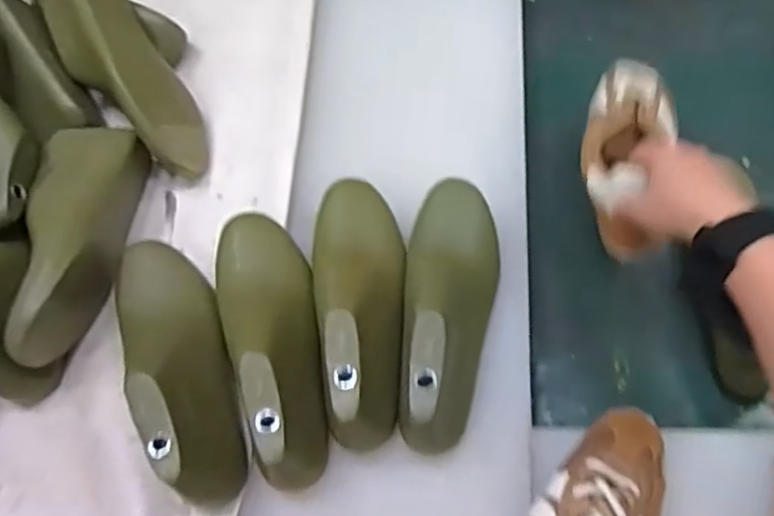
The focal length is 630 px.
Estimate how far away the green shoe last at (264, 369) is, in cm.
50.8
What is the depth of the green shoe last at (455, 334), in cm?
51.6
